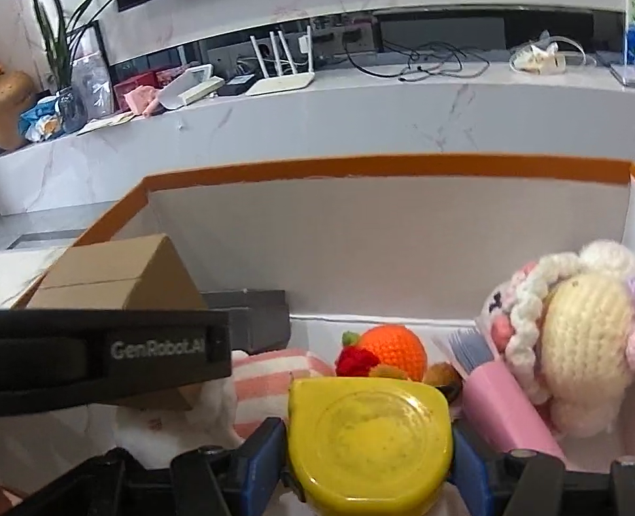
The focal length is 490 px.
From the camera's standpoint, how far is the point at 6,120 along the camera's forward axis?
5.772 feet

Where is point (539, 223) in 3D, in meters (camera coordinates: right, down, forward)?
(0.116, -0.020, 0.240)

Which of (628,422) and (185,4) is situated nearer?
(628,422)

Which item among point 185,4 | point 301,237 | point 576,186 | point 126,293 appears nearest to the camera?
point 126,293

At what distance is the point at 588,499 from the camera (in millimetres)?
75

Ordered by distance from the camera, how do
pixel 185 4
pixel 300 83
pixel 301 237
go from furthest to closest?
pixel 185 4, pixel 300 83, pixel 301 237

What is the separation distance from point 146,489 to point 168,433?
3.89 inches

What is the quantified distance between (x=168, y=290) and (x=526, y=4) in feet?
4.774

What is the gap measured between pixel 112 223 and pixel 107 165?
62.94 inches

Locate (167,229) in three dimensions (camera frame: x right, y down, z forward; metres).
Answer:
(-0.101, -0.021, 0.318)

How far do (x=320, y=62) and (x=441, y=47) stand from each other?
37.5 centimetres

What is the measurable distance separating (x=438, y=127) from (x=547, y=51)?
1.278 feet

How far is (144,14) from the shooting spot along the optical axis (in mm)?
1575

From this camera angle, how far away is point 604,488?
7.5 centimetres

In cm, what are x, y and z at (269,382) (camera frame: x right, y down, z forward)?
(-2.1, 5.3, 20.7)

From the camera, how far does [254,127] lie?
142.8cm

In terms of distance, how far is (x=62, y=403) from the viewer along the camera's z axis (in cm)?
8.3

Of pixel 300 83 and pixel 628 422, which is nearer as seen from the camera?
pixel 628 422

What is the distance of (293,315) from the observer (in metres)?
0.330

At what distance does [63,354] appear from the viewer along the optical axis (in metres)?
0.084

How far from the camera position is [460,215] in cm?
25.2

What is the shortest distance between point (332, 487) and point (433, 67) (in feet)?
4.514

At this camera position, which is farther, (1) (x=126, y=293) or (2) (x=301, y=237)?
(2) (x=301, y=237)
